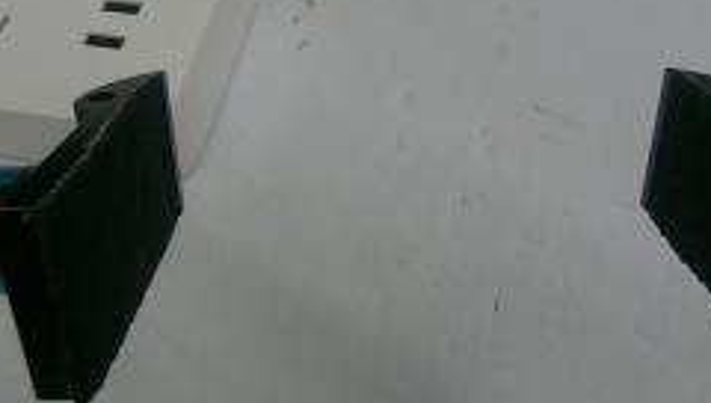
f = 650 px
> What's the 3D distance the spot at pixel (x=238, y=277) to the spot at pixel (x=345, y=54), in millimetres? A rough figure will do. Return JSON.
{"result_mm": 87}
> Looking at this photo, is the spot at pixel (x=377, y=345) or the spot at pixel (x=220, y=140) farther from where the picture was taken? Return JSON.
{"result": "spot at pixel (x=220, y=140)"}
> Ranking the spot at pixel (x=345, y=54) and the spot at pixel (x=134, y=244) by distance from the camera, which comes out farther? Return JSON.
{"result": "spot at pixel (x=345, y=54)"}
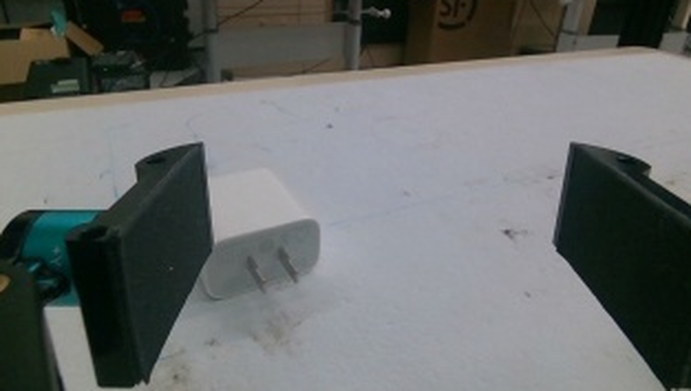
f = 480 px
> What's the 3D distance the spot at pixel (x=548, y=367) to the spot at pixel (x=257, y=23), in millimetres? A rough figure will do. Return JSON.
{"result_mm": 2104}
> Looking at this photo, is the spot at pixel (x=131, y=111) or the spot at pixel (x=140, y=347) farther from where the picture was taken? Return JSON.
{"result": "spot at pixel (x=131, y=111)"}
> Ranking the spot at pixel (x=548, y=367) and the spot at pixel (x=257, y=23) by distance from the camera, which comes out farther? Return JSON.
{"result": "spot at pixel (x=257, y=23)"}
